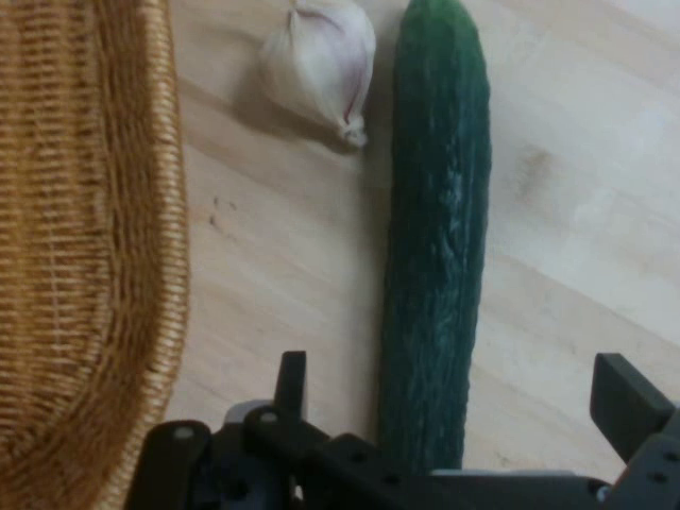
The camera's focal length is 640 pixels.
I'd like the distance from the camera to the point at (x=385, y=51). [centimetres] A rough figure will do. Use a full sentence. The distance from the camera to the point at (x=385, y=51) is 28 centimeters.
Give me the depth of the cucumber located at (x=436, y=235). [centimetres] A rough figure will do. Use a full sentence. Looking through the camera, the cucumber located at (x=436, y=235) is about 24 centimeters away.
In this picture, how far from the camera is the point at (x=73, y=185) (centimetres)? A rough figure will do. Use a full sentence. In this image, the depth of the point at (x=73, y=185) is roughly 27 centimeters.
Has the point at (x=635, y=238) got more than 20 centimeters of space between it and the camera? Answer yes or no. Yes.
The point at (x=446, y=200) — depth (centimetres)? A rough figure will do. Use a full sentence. As far as I can tell, the point at (x=446, y=200) is 24 centimeters from the camera.
